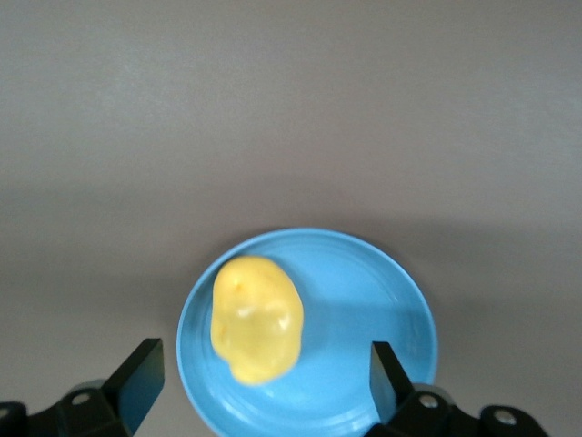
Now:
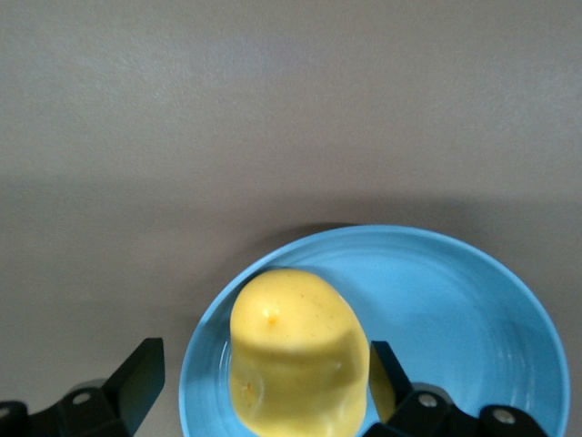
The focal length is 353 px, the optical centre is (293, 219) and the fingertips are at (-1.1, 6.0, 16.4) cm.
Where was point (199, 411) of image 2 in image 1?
[189, 353]
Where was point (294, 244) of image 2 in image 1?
[258, 238]
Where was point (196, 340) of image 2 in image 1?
[189, 302]
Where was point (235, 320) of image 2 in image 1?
[215, 288]
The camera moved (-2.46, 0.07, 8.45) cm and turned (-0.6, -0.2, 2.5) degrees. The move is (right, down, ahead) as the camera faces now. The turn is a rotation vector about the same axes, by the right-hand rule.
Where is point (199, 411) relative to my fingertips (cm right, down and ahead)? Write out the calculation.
Same point in image 1: (189, 353)
Lens distortion: small
Without the rotation = (189, 353) rotated by (0.6, 0.2, -2.5) degrees = (197, 353)
Parallax in y = 353 - 411 = -58 px
Pixels from centre = 353 - 219 = 134 px
Depth = (focal length * move down - pixels from centre * move ahead) / parallax = (353 * 0.07 - 134 * 8.45) / (-58) = (24.71 - 1132.3) / (-58) = -1107.59 / (-58) = 19.1 cm
Right of the camera = (x - centre x) * depth / focal length = (199 - 293) * 19.1 / 353 = -5.1 cm
Down from the camera = (y - centre y) * depth / focal length = (411 - 219) * 19.1 / 353 = 10.4 cm
From the fingertips = (right, down, depth) - fingertips = (-5.1, 10.4, 19.1) - (-1.1, 6.0, 16.4) = (-4.0, 4.4, 2.7) cm
Between the fingers? no
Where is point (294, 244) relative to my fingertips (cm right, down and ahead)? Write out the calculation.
Same point in image 1: (258, 238)
Lens distortion: small
Without the rotation = (258, 238) rotated by (0.6, 0.2, -2.5) degrees = (260, 236)
Parallax in x = 260 - 294 = -34 px
Pixels from centre = 260 - 293 = -33 px
Depth = (focal length * move right - pixels from centre * move ahead) / parallax = (353 * (-2.46) - (-33) * 8.45) / (-34) = (-868.38 - (-278.85)) / (-34) = -589.53 / (-34) = 17.3 cm
Right of the camera = (x - centre x) * depth / focal length = (294 - 293) * 17.3 / 353 = 0.0 cm
Down from the camera = (y - centre y) * depth / focal length = (244 - 219) * 17.3 / 353 = 1.2 cm
From the fingertips = (right, down, depth) - fingertips = (0.0, 1.2, 17.3) - (-1.1, 6.0, 16.4) = (1.1, -4.8, 0.9) cm
Between the fingers? no
